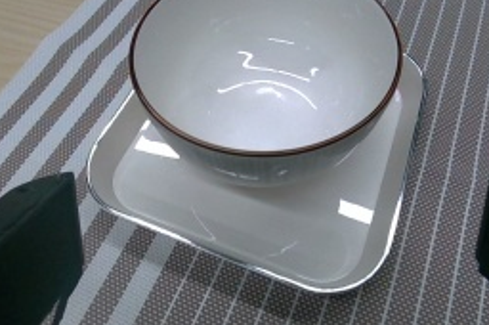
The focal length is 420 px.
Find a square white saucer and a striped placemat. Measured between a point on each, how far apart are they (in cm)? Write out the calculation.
Square white saucer: pixel (306, 230), depth ~ 20.2 cm
Striped placemat: pixel (178, 320), depth ~ 18.5 cm
Offset across the image ~ 7.0 cm
Depth offset = 20.2 - 18.5 = 1.7 cm
Total distance = sqrt(offset across the image**2 + depth offset**2) = sqrt(7.0**2 + 1.7**2) = 7.2 cm
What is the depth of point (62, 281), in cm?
7.7
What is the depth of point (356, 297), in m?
0.187
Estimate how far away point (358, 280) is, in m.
0.175
